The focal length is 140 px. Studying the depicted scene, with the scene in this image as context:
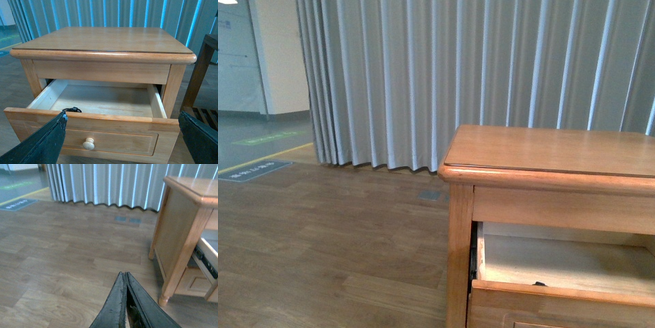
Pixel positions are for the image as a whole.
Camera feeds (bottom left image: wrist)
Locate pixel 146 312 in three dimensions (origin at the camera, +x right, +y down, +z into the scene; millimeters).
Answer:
(17, 29, 62)

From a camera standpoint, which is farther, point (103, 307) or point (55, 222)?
point (55, 222)

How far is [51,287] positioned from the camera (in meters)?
0.760

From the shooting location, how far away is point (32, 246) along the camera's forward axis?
109.2 cm

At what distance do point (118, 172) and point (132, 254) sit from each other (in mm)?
1172

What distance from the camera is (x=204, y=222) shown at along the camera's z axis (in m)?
0.417

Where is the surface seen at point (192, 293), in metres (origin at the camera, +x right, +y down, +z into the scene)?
(0.356, 0.200, 0.596)

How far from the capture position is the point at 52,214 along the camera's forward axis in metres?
1.661

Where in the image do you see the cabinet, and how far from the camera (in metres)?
(183, 224), 0.502 metres

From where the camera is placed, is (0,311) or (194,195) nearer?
(194,195)

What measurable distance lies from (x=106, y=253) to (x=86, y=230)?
41.8 cm

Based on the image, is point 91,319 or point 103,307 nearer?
point 103,307

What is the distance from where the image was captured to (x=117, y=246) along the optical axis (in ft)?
3.746

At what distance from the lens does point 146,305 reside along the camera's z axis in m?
0.066

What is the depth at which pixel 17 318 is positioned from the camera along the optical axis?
60.7cm

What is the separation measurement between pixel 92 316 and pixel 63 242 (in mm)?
692

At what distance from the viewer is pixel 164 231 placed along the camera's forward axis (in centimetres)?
73.6

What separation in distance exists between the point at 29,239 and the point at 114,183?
47.99 inches
